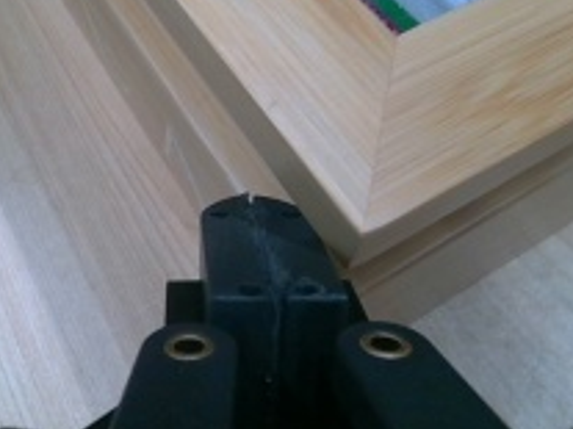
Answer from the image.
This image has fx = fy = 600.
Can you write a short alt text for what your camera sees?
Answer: A robot gripper points at the corner of a light wooden box with a framed top.
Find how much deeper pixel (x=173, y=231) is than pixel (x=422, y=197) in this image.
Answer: 10.6 cm
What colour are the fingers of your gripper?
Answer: Black
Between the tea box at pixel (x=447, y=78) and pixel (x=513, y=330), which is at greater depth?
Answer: pixel (x=513, y=330)
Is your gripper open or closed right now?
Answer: My gripper is closed, with its fingers together.
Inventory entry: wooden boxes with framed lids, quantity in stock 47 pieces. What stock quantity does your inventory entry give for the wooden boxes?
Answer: 47 pieces
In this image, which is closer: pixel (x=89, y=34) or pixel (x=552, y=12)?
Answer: pixel (x=552, y=12)
